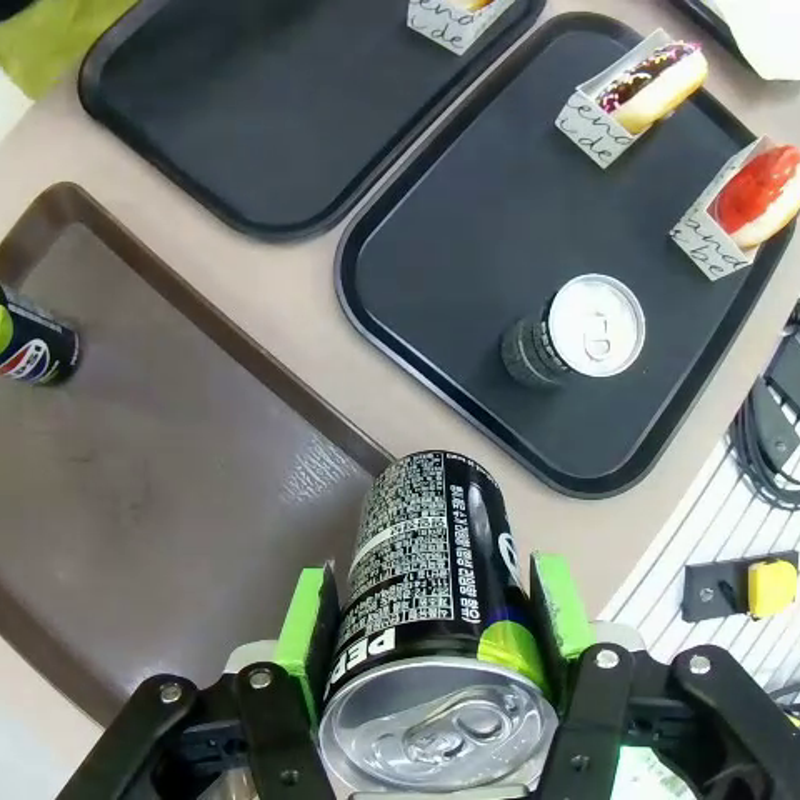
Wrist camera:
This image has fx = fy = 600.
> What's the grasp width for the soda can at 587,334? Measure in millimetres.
I'd estimate 46 millimetres.
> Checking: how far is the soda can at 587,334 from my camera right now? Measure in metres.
It's about 0.29 metres away.
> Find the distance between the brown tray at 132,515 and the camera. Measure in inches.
Looks like 15 inches.
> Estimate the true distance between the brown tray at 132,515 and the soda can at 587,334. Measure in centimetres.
Roughly 31 centimetres.
